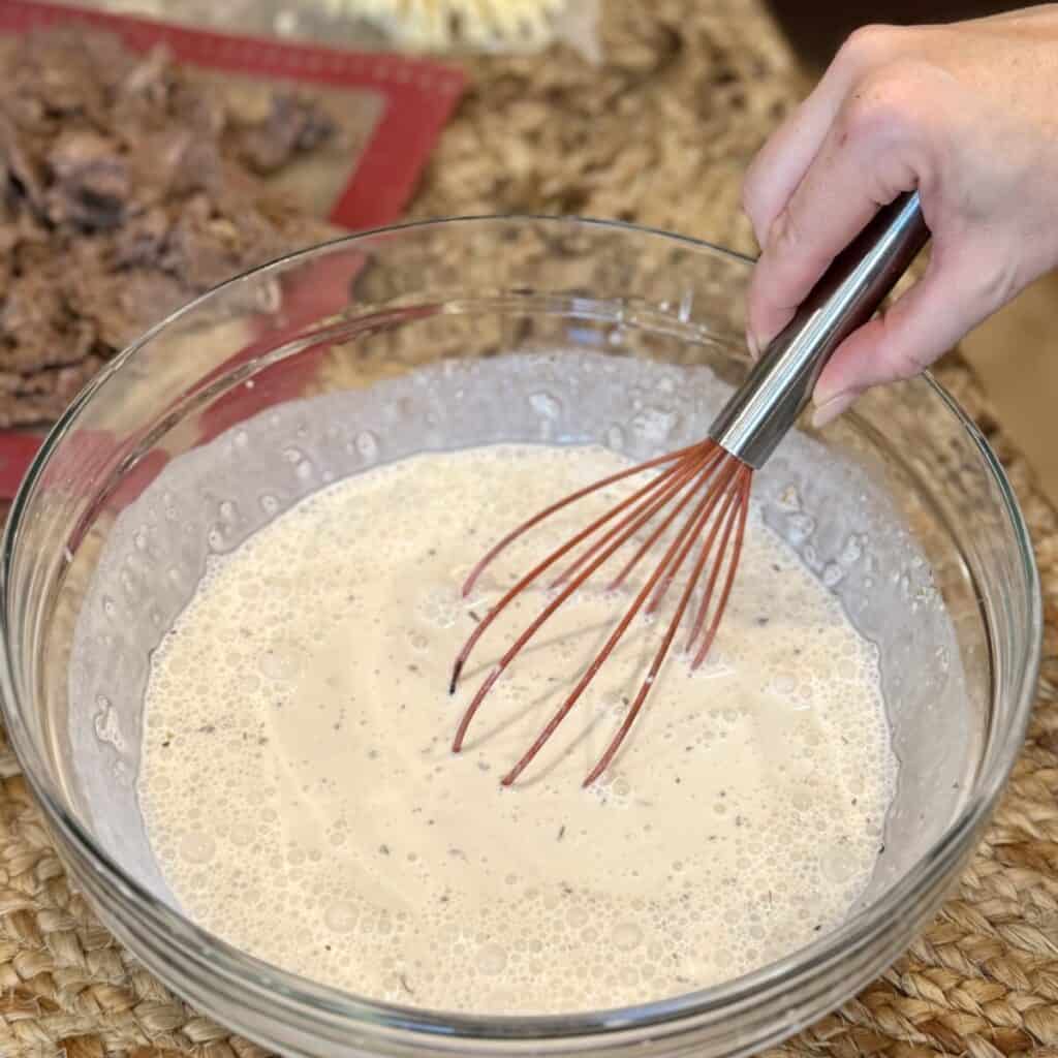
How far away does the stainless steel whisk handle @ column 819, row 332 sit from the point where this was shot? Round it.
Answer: 64 centimetres
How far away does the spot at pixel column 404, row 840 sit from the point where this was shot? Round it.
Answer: 67 centimetres
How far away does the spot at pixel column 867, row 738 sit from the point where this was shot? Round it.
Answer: 71 centimetres
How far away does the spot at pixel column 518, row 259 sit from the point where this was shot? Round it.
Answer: 81 centimetres
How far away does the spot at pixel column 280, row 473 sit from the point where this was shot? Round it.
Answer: 79 centimetres
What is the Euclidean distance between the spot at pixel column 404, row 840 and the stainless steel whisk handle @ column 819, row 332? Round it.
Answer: 19 centimetres
